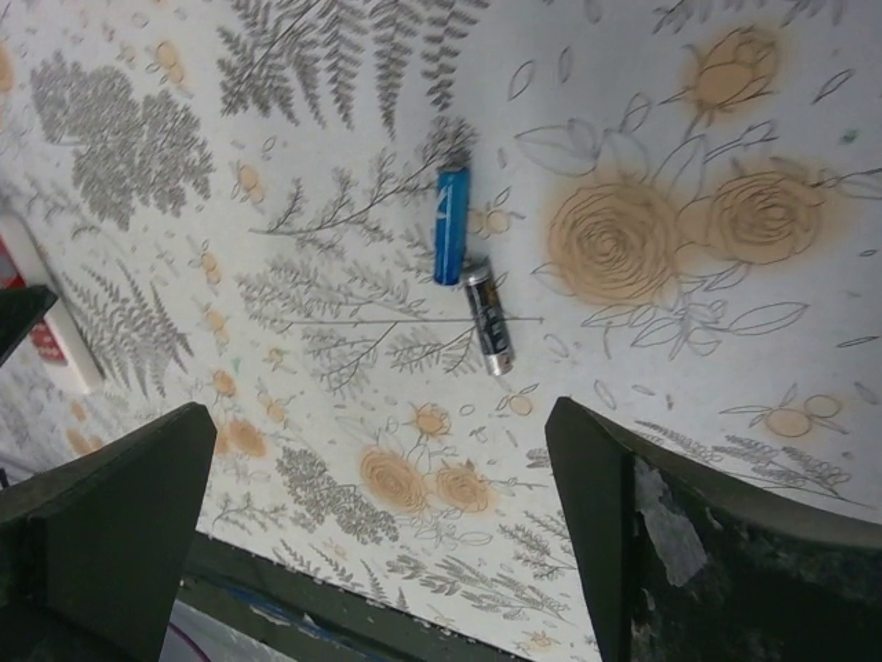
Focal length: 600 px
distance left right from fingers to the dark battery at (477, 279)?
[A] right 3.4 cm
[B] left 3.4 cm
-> A
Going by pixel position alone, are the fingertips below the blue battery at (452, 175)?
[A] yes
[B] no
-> A
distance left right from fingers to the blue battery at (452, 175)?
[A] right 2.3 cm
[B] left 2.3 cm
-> A
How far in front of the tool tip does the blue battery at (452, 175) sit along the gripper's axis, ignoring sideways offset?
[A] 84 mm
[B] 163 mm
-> A
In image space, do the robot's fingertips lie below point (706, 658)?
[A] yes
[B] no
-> B
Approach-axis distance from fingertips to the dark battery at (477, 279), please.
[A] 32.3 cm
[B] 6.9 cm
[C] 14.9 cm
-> B
